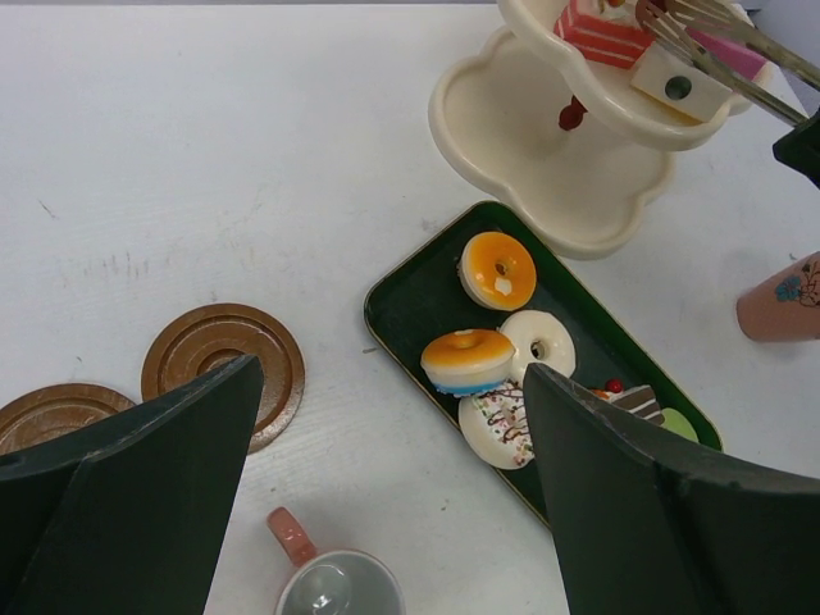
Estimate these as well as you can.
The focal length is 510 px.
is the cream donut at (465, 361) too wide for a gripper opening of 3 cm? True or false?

True

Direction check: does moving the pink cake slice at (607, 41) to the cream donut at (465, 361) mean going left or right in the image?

Left

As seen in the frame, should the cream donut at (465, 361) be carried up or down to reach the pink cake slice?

Up

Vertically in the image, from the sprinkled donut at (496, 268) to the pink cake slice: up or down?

Up

